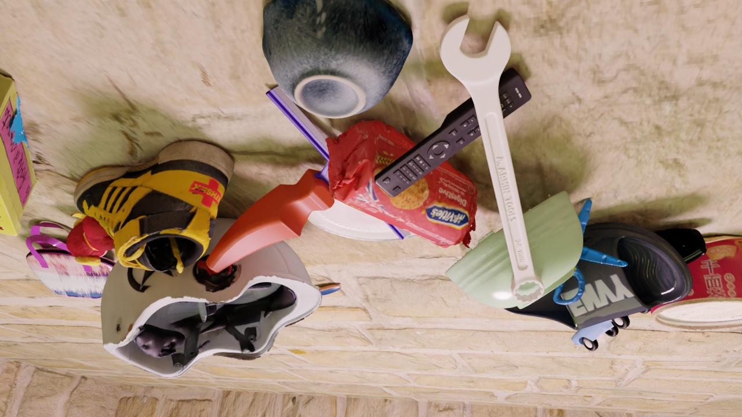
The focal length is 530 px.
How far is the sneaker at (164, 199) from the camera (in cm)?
57.7
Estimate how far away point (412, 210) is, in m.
0.463
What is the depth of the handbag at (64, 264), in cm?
83.2
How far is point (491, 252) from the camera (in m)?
0.515
